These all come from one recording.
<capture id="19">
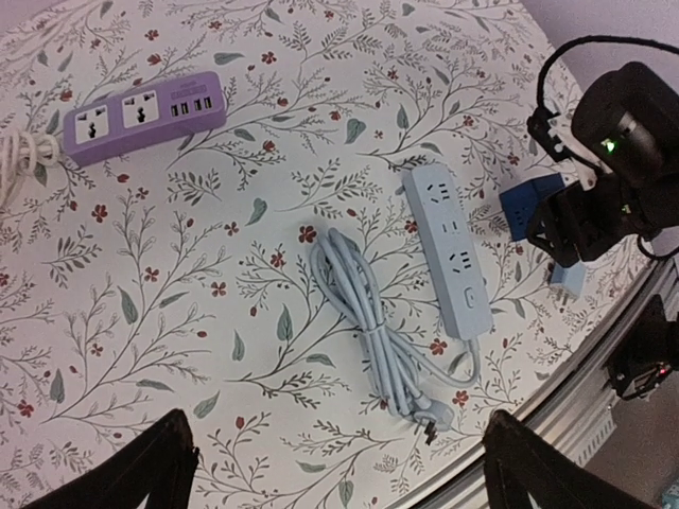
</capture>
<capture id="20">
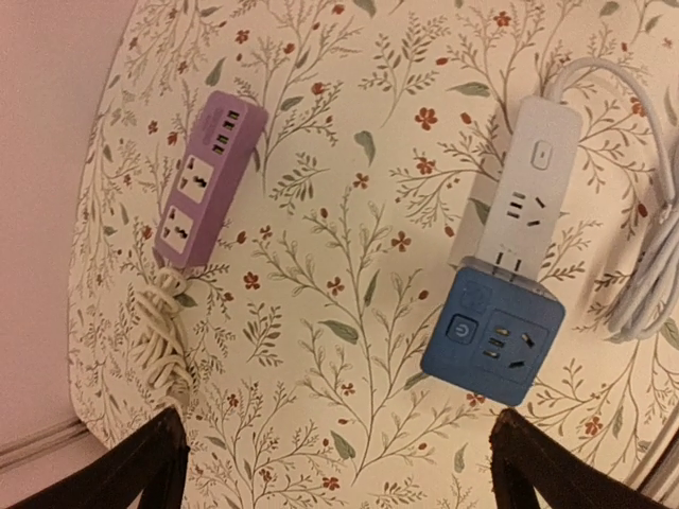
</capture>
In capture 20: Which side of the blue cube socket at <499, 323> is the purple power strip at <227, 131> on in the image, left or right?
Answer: left
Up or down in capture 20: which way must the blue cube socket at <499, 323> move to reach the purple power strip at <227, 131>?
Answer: up
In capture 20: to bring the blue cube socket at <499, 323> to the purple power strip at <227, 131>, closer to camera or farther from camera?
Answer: farther
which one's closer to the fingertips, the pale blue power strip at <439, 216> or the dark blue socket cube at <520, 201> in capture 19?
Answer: the pale blue power strip
